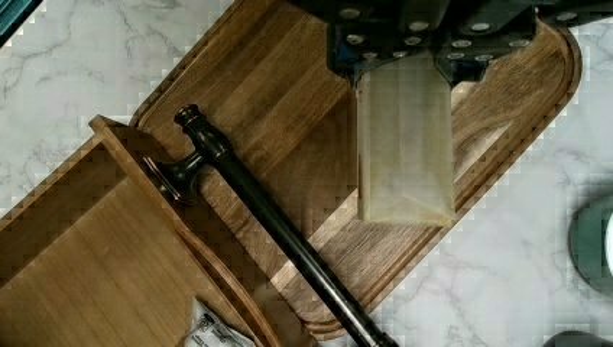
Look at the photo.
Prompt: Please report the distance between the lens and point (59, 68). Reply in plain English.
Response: About 50.4 centimetres.

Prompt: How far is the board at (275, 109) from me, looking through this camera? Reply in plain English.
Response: Somewhere near 45.6 centimetres.

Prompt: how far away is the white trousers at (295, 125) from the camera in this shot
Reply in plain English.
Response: I can't spot any white trousers.

